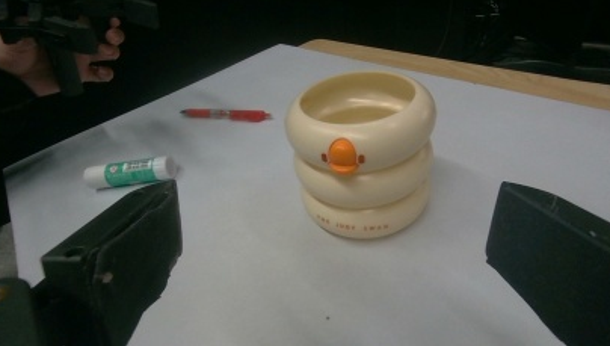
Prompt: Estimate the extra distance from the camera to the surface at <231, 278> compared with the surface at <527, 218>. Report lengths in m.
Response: Roughly 0.17m farther from the camera.

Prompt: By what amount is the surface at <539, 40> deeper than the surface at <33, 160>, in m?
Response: Roughly 1.20m.

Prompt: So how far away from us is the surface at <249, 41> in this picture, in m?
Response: 0.82m or so.

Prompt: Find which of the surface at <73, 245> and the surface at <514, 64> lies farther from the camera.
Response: The surface at <514, 64> lies farther out.

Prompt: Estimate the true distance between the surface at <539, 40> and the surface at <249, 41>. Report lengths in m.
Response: Roughly 1.59m.

